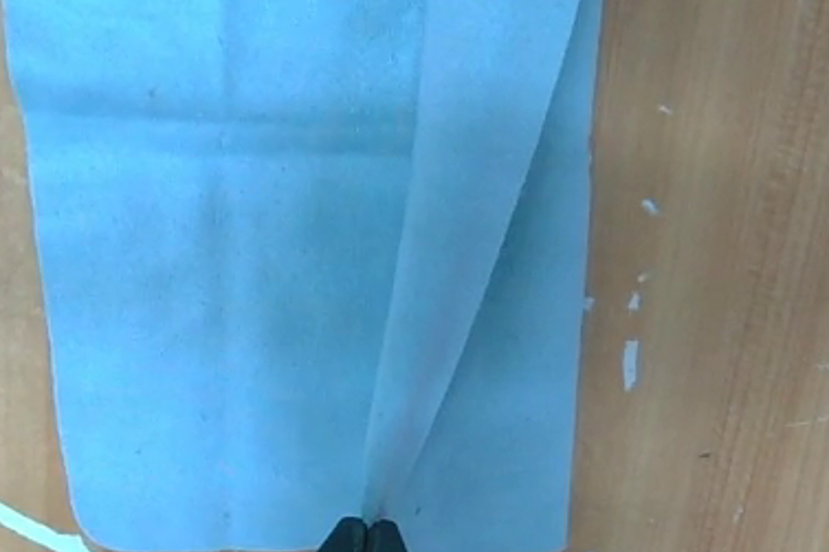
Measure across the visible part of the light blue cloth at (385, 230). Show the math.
Physical size: about 8.5 cm
Opposite edges: (36, 230), (586, 230)
Size in the image = 586 - 36 = 550 px
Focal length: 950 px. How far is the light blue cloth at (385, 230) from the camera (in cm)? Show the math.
Distance from the camera = focal length * physical size / size in the image = 950 * 8.5 / 550 = 14.7 cm
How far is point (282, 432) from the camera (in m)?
0.158
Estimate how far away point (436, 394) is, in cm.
15.6
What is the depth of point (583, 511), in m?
0.170
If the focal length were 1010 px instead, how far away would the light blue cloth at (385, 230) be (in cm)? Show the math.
Distance from the camera = focal length * physical size / size in the image = 1010 * 8.5 / 550 = 15.6 cm
